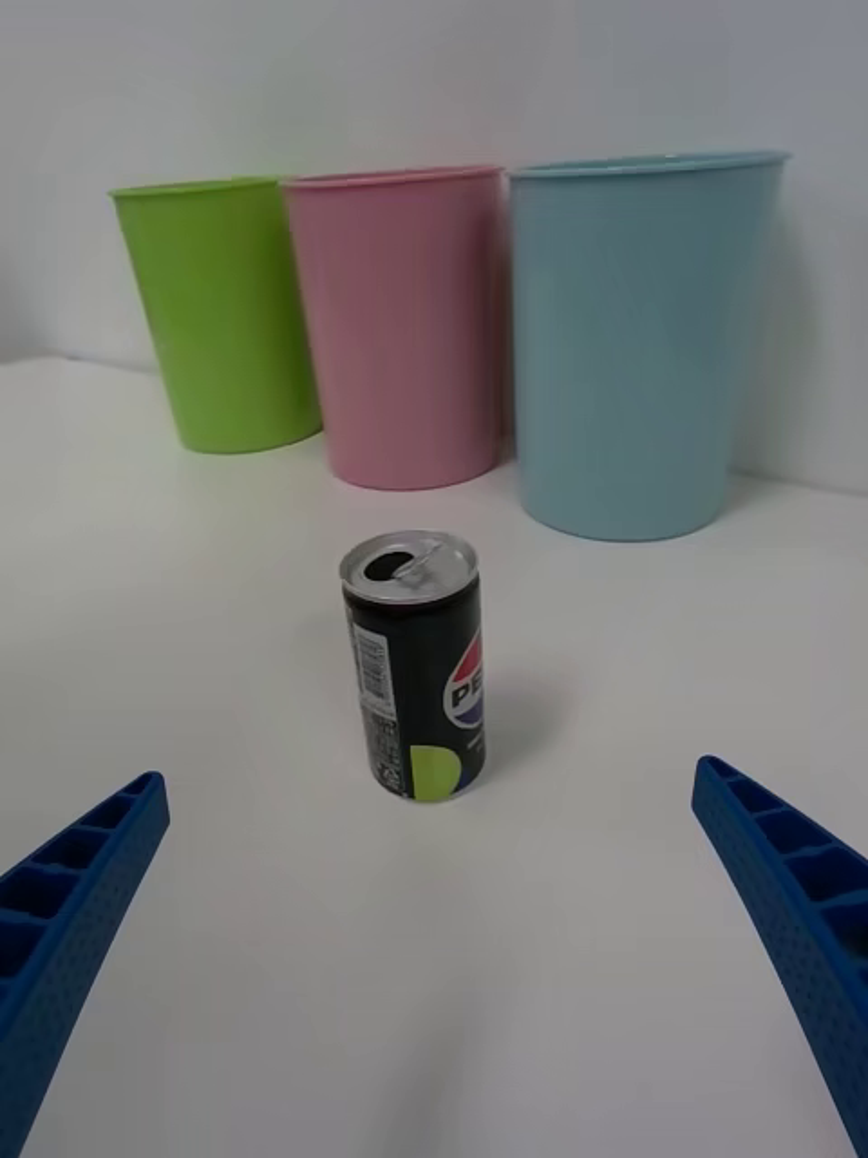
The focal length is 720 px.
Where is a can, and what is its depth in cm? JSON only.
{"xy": [415, 617], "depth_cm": 24.9}
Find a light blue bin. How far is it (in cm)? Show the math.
Location: (633, 315)
Edge pixels: (516, 349), (749, 345)
Size in the image = √((749 - 516)² + (349 - 345)²) = 233 px
Physical size ≈ 14.2 cm
Depth = focal length × physical size / size in the image = 720 × 14.2 / 233 = 43.9 cm
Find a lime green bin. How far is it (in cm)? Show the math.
Location: (217, 286)
Edge pixels: (193, 184), (254, 450)
Size in the image = √((254 - 193)² + (450 - 184)²) = 273 px
Physical size ≈ 22.0 cm
Depth = focal length × physical size / size in the image = 720 × 22.0 / 273 = 58.0 cm
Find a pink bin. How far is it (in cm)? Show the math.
Location: (398, 299)
Edge pixels: (391, 173), (411, 489)
Size in the image = √((411 - 391)² + (489 - 173)²) = 317 px
Physical size ≈ 22.0 cm
Depth = focal length × physical size / size in the image = 720 × 22.0 / 317 = 50.0 cm
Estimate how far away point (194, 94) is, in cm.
68.0
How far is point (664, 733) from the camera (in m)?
0.324
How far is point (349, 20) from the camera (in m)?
0.565
